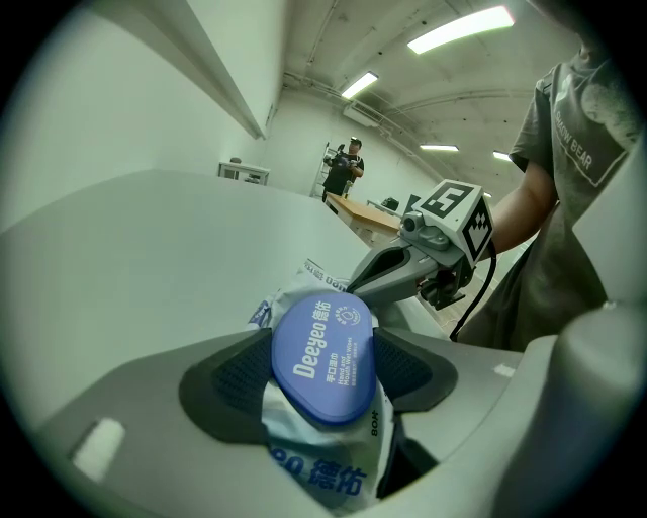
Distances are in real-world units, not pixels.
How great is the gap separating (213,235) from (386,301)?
0.901 feet

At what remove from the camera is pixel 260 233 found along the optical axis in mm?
279

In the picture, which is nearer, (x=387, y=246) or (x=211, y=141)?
(x=387, y=246)

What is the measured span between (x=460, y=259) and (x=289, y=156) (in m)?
4.627

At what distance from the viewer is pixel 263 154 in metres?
3.542

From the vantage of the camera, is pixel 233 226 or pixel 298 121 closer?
pixel 233 226

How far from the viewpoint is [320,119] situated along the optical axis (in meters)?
3.413

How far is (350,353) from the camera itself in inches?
3.52

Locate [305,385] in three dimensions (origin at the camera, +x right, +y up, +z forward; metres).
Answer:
(-0.009, -0.074, 0.070)

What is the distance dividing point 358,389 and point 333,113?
5233 millimetres

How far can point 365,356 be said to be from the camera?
0.087 metres

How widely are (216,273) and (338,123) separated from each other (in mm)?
5094

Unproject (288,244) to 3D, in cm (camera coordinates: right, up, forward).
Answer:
(-6.3, 1.8, 27.8)

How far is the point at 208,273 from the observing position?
0.506ft

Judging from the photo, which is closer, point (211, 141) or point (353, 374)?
point (353, 374)

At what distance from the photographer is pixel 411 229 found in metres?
0.169

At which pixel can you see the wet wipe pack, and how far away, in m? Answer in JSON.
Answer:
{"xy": [324, 354], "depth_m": 0.101}

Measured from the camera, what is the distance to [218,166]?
4.728ft
